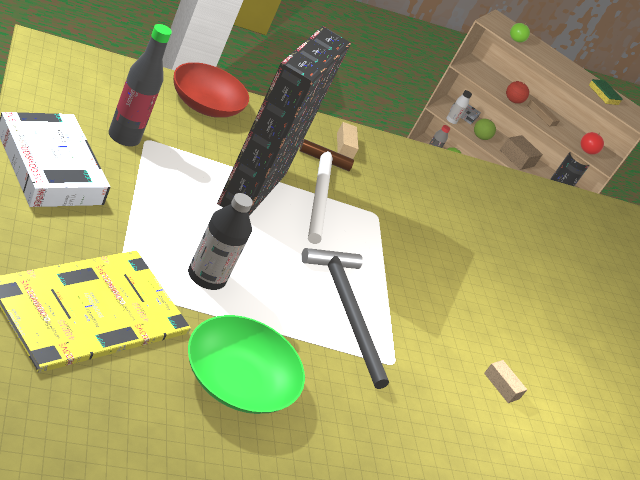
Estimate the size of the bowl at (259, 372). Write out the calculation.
Actual span ~ 18.1 cm
Edges: (191, 334), (299, 395)
Span in the image = sqrt((299 - 191)**2 + (395 - 334)**2) = 124 px
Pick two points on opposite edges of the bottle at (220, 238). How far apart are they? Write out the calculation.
Actual span ~ 6.3 cm
Edges: (205, 231), (242, 249)
Span in the image = sqrt((242 - 205)**2 + (249 - 231)**2) = 41 px
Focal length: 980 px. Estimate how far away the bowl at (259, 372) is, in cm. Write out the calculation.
Distance = focal length * actual span / span in the image = 980 * 18.1 / 124 = 143.0 cm
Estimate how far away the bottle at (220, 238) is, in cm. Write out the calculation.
Distance = focal length * actual span / span in the image = 980 * 6.3 / 41 = 150.6 cm
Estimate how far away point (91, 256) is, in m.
1.51
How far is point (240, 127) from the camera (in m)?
1.95
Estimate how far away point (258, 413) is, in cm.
137.2
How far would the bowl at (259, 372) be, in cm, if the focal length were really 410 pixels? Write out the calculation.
Distance = focal length * actual span / span in the image = 410 * 18.1 / 124 = 59.8 cm
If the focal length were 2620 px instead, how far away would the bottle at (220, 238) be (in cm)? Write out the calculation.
Distance = focal length * actual span / span in the image = 2620 * 6.3 / 41 = 402.6 cm
